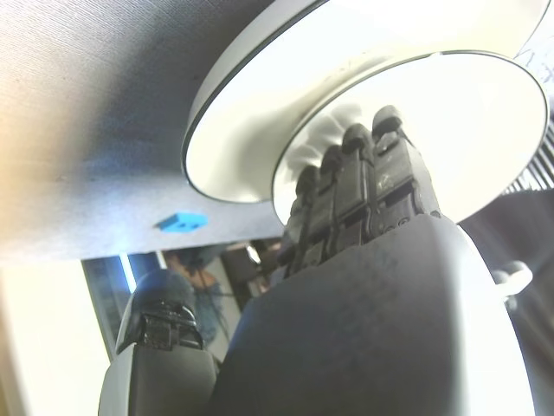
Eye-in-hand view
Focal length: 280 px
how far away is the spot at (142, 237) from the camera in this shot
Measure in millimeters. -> 274
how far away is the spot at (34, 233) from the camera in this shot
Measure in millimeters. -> 181
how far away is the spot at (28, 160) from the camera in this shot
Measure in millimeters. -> 121
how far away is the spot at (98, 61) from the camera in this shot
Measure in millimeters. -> 93
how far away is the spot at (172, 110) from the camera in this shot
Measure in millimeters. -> 130
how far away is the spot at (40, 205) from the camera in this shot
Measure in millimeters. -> 156
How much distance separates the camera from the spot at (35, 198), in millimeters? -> 148
